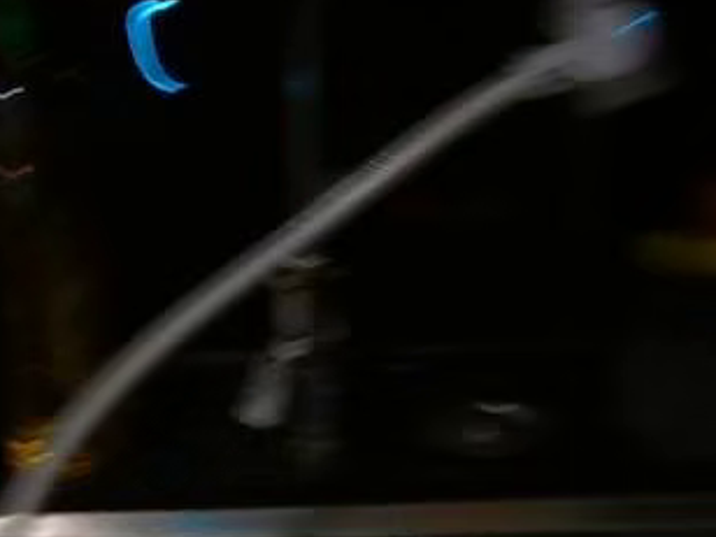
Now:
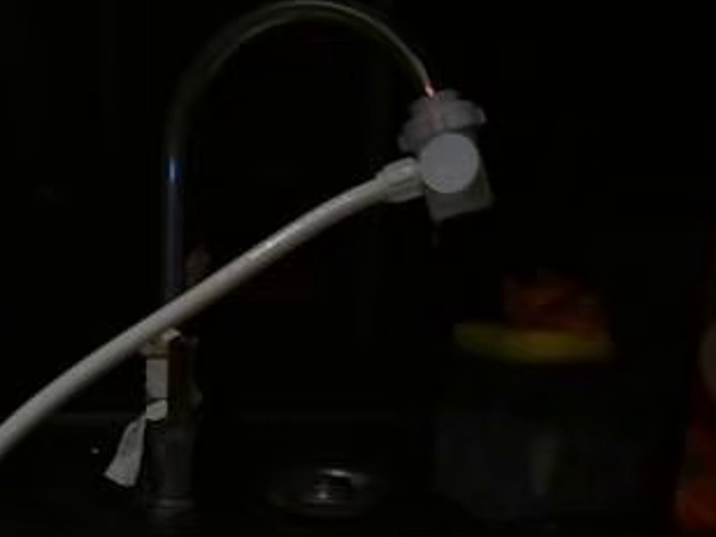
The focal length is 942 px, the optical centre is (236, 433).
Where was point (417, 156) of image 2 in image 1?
[564, 42]
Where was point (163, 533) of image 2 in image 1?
[299, 476]
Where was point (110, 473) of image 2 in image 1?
[242, 415]
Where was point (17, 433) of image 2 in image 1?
[124, 379]
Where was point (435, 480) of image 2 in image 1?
[613, 414]
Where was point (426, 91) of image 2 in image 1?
out of view
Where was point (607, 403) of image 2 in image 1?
out of view
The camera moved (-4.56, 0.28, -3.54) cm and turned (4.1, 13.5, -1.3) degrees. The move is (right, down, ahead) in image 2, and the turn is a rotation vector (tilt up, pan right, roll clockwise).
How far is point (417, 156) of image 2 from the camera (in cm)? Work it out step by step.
Same point in image 1: (564, 42)
Lens distortion: small
With the camera's turn undone = (564, 42) rotated by (-4.1, -13.5, 1.3) degrees = (332, 141)
Shift in x = 332 - 417 = -85 px
Pixels from centre = 332 - 236 = 96 px
Depth = (focal length * move right - pixels from centre * move ahead) / shift = (942 * (-4.56) - 96 * (-3.54)) / (-85) = (-4295.52 - (-339.84)) / (-85) = -3955.68 / (-85) = 46.5 cm
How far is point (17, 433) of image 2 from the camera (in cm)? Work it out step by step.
Same point in image 1: (124, 379)
Lens distortion: small
With the camera's turn undone = (124, 379) rotated by (-4.1, -13.5, 1.3) degrees = (-111, 440)
Shift in x = -111 - 17 = -128 px
Pixels from centre = -111 - 236 = -347 px
Depth = (focal length * move right - pixels from centre * move ahead) / shift = (942 * (-4.56) - (-347) * (-3.54)) / (-128) = (-4295.52 - 1228.38) / (-128) = -5523.9 / (-128) = 43.2 cm
